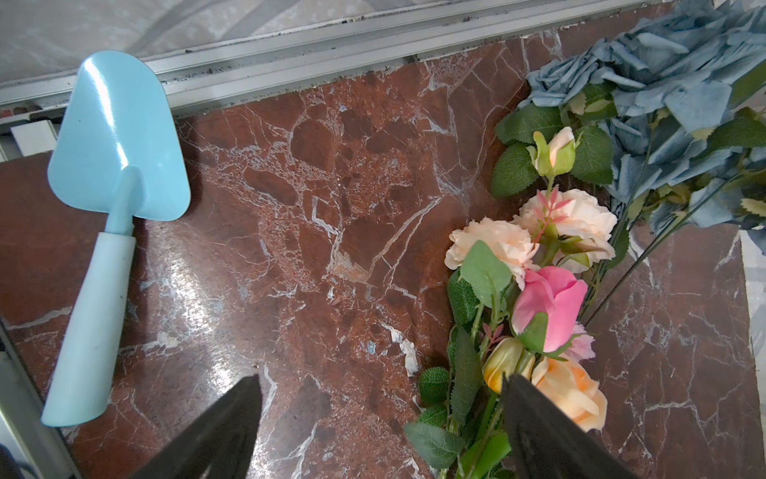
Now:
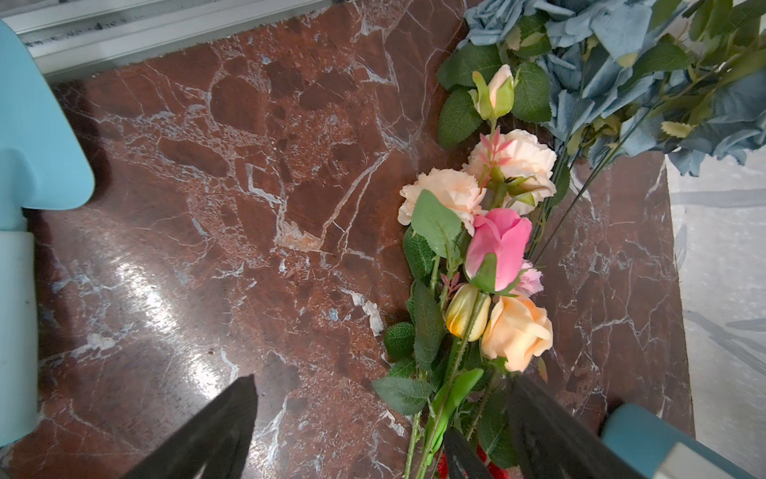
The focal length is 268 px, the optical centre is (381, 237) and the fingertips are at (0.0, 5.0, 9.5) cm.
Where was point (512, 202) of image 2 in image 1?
[565, 260]
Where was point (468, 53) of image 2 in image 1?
[529, 112]
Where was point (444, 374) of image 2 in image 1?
[477, 430]
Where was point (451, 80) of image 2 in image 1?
[509, 135]
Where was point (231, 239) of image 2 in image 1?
[289, 262]
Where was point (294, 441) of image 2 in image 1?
[317, 472]
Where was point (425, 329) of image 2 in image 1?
[463, 379]
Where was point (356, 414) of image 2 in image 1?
[381, 456]
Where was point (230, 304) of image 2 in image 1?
[279, 323]
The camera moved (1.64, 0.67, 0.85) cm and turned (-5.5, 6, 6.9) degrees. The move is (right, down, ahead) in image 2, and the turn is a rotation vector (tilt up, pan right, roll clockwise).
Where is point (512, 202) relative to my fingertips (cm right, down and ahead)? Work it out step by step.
Same point in image 1: (565, 260)
Lens distortion: small
Without the rotation = (565, 260) rotated by (5.5, -6, -6.9) degrees = (526, 214)
Disparity in x = 526 - 512 = 14 px
Pixels from centre = 526 - 381 = 145 px
Depth = (focal length * move right - pixels from centre * move ahead) / disparity = (268 * 1.64 - 145 * 0.85) / 14 = (439.52 - 123.25) / 14 = 316.27 / 14 = 22.6 cm
Right of the camera ≈ 11.1 cm
Down from the camera ≈ -2.8 cm
Offset = (right, down, depth) - fingertips = (11.1, -2.8, 22.6) - (0.0, 5.0, 9.5) = (11.1, -7.8, 13.1) cm
Would closing now pinch that exact spot? no
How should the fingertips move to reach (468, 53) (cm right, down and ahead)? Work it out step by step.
Same point in image 1: (529, 112)
Lens distortion: small, but non-square pixels can throw off triangulation
Depth ≈ 21.5 cm
Right of the camera ≈ 7.0 cm
Down from the camera ≈ -13.9 cm
Offset = (right, down, depth) - fingertips = (7.0, -13.9, 21.5) - (0.0, 5.0, 9.5) = (7.0, -18.9, 12.0) cm
Would closing now pinch that exact spot? no
